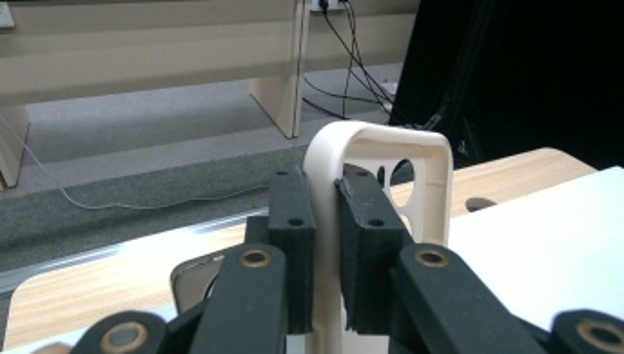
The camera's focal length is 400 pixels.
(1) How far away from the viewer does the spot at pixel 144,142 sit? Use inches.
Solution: 70.9 inches.
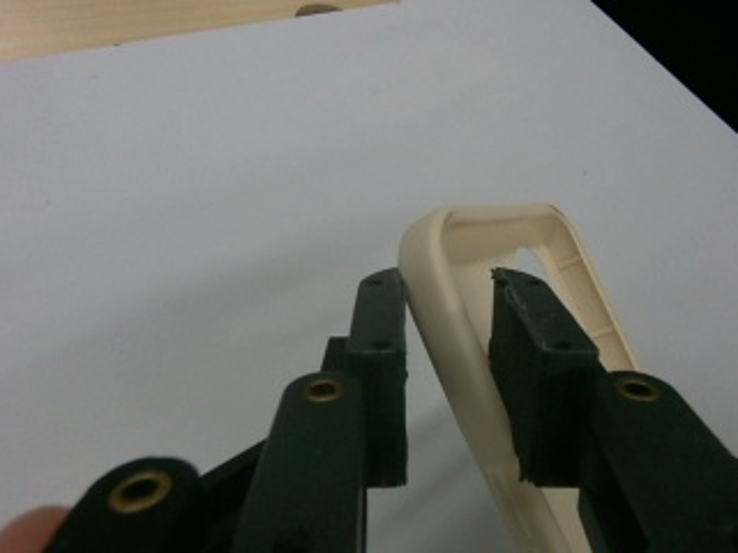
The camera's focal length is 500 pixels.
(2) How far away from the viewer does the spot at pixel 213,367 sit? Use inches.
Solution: 8.2 inches.
